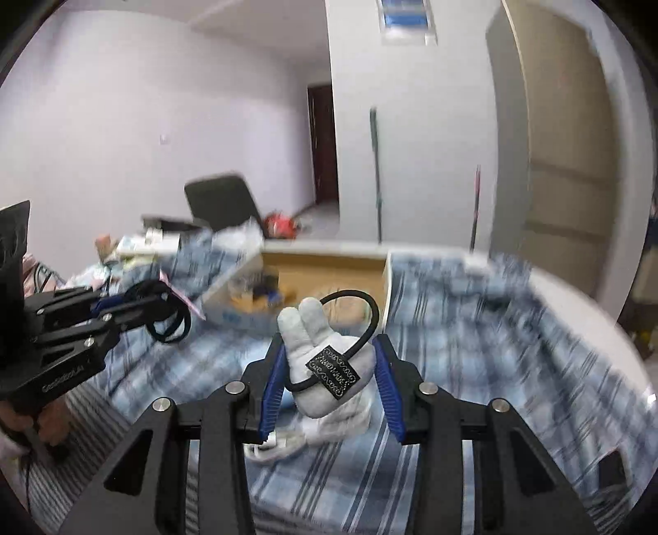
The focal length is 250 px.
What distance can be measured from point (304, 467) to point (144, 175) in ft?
6.430

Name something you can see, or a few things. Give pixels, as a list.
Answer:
- plush-rabbit hair tie (317, 362)

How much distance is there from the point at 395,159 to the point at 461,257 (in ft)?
3.336

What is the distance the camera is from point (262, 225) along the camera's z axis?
3.868 feet

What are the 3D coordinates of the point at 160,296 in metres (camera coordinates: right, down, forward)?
(-0.122, 0.016, 0.155)

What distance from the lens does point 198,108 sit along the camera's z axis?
1.646 meters

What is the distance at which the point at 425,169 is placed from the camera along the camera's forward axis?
1263 mm

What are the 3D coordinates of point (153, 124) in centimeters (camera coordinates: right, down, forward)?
(-129.1, -110.9, 128.7)

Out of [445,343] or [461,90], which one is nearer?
[445,343]

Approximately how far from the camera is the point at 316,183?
422.1 cm

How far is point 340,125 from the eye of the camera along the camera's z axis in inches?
51.22

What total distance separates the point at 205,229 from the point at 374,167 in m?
1.072

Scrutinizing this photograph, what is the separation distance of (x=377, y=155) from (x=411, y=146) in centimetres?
20.2

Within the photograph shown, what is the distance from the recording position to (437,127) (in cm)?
112.6

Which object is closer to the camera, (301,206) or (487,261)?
(487,261)

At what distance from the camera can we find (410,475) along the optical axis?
143 mm

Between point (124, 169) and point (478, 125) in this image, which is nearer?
point (478, 125)

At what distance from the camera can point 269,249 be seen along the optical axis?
1.522ft
